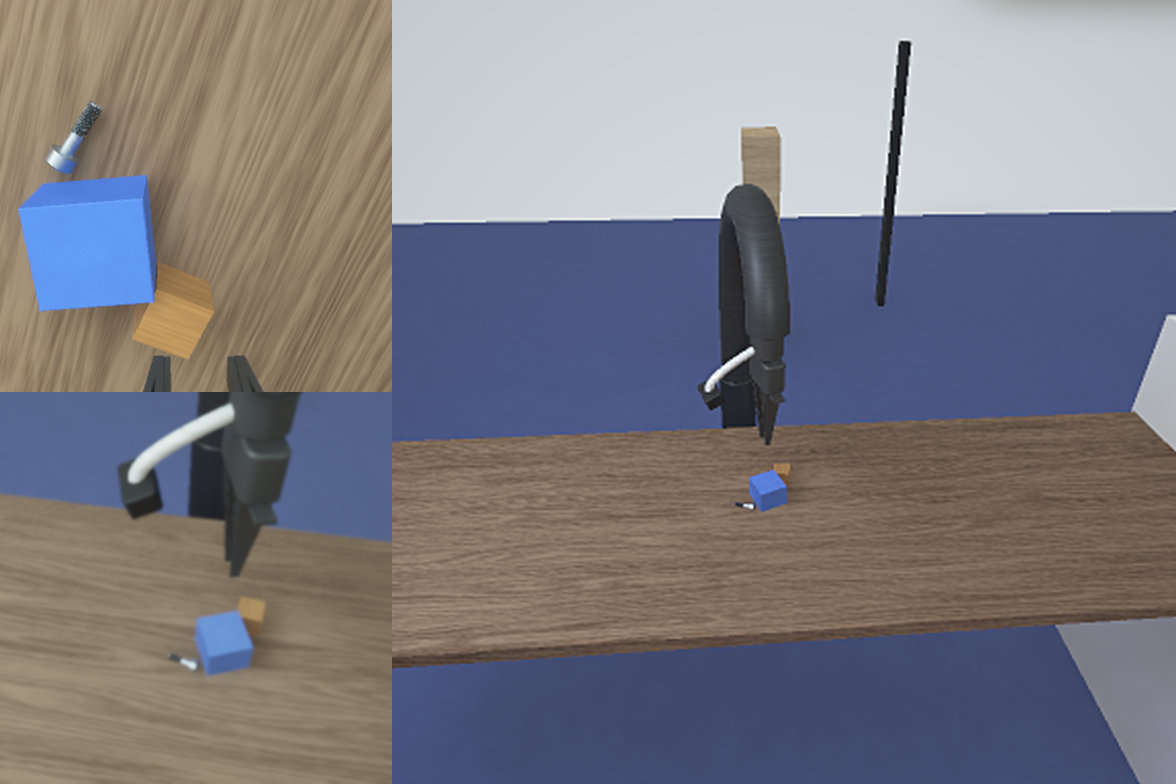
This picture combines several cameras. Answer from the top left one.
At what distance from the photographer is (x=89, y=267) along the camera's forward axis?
19.6cm

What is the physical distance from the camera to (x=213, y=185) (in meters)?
0.234

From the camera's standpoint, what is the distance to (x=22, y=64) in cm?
21.0

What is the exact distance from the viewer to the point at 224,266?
248 millimetres

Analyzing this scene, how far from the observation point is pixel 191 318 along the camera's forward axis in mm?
220

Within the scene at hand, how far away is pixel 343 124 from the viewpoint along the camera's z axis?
0.753 feet

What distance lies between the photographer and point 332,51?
8.62 inches

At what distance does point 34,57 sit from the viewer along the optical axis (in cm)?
21.0

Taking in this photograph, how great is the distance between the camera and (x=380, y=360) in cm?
27.4
